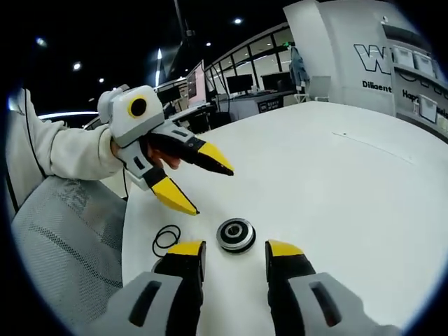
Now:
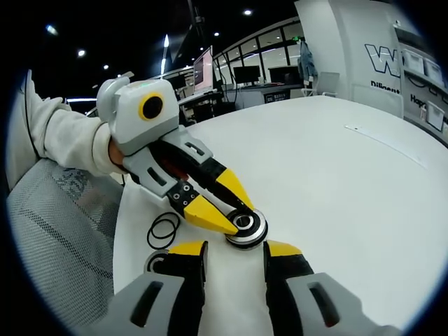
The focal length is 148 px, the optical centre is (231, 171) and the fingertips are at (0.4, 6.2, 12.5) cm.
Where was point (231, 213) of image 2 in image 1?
[223, 223]
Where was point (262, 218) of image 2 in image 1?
[250, 227]
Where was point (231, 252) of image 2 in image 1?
[225, 256]
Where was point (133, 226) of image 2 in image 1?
[139, 236]
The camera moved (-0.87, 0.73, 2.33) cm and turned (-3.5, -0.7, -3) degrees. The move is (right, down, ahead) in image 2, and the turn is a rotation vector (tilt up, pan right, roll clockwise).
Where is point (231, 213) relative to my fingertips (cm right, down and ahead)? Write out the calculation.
Same point in image 1: (223, 223)
Lens distortion: small
Without the rotation = (223, 223) rotated by (3.5, 0.7, 3) degrees = (223, 213)
Disparity in x = 223 - 231 = -8 px, too small to triangulate
Depth by eye ≈ 14.3 cm
Right of the camera = (x - centre x) * depth / focal length = (231 - 231) * 14.3 / 148 = 0.0 cm
Down from the camera = (y - centre y) * depth / focal length = (213 - 171) * 14.3 / 148 = 4.1 cm
Offset = (right, down, depth) - fingertips = (0.0, 4.1, 14.3) - (0.4, 6.2, 12.5) = (-0.4, -2.1, 1.8) cm
Would the fingertips close on that exact spot? no
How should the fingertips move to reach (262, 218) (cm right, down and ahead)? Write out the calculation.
Same point in image 1: (250, 227)
Lens distortion: too large to triangulate
Depth by eye ≈ 13.1 cm
Right of the camera ≈ 2.9 cm
Down from the camera ≈ 4.3 cm
Offset = (right, down, depth) - fingertips = (2.9, 4.3, 13.1) - (0.4, 6.2, 12.5) = (2.5, -1.9, 0.6) cm
Would the fingertips close on that exact spot? no
